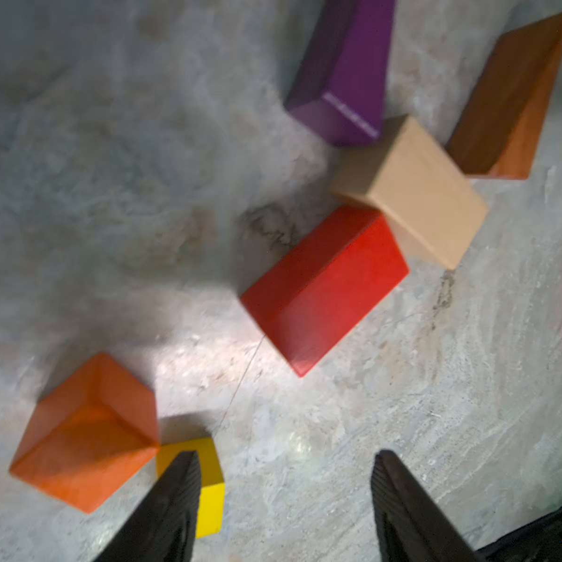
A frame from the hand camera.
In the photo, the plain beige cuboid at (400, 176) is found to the right of the gripper.
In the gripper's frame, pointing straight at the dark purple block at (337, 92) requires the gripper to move up.
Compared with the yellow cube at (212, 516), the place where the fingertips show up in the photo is higher.
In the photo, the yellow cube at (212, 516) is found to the left of the gripper.
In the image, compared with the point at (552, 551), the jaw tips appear higher.
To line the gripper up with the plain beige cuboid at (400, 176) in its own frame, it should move 2 in to the right and 3 in up.
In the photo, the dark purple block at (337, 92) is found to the right of the gripper.
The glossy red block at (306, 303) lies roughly 2 in from the fingertips.
